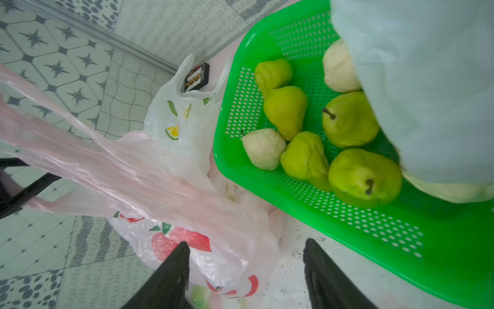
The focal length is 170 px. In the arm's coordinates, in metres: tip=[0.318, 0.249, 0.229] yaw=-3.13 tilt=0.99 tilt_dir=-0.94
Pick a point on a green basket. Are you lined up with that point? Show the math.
Green basket: at (426, 237)
Going straight down, the gripper lands at: (322, 229)
Error right in the picture ≈ 0.079 m
Error up in the picture ≈ -0.005 m
Picture right, in the arm's axes = (cos(yaw), sin(yaw)) = (cos(-3.13), sin(-3.13)) = (-1.000, -0.012)
Picture up, in the arm's axes = (-sin(yaw), cos(yaw)) = (0.012, -1.000)
Move = error right · picture right + error up · picture up = 0.079 · (-1.000, -0.012) + (-0.005) · (0.012, -1.000) = (-0.079, 0.004) m
Target = tip + move = (0.318, 0.249) + (-0.079, 0.004) = (0.239, 0.253) m
Length of the move = √((-0.079)² + 0.004²) = 0.079 m
Lined up (within 0.02 m)? 0.079 ≥ 0.02, so no
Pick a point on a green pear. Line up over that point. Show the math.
Green pear: at (364, 176)
Going straight down, the gripper lands at: (322, 229)
Error right in the picture ≈ 0.044 m
Error up in the picture ≈ 0.048 m
Picture right, in the arm's axes = (cos(yaw), sin(yaw)) = (cos(-3.13), sin(-3.13)) = (-1.000, -0.012)
Picture up, in the arm's axes = (-sin(yaw), cos(yaw)) = (0.012, -1.000)
Move = error right · picture right + error up · picture up = 0.044 · (-1.000, -0.012) + 0.048 · (0.012, -1.000) = (-0.043, -0.049) m
Target = tip + move = (0.318, 0.249) + (-0.043, -0.049) = (0.275, 0.200) m
Length of the move = √((-0.043)² + (-0.049)²) = 0.065 m
Already lined up (within 0.02 m)? 0.065 ≥ 0.02, so no
